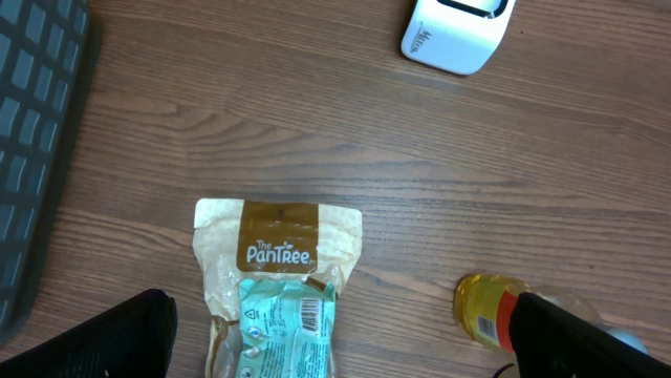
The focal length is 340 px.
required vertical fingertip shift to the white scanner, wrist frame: 66 millimetres up
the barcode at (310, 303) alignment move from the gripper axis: 20 millimetres left / 128 millimetres down
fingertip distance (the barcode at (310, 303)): 185 millimetres
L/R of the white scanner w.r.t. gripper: Right
